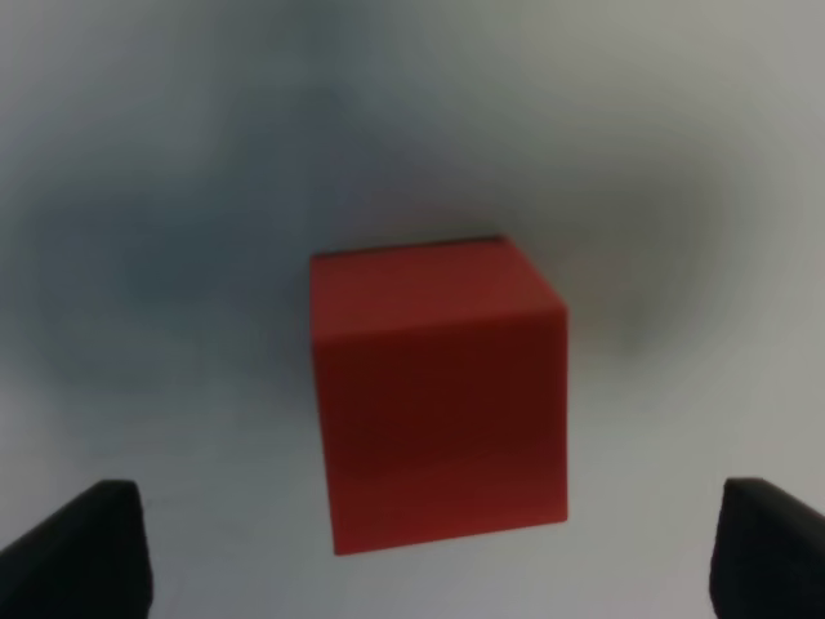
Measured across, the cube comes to 1.5 inches.
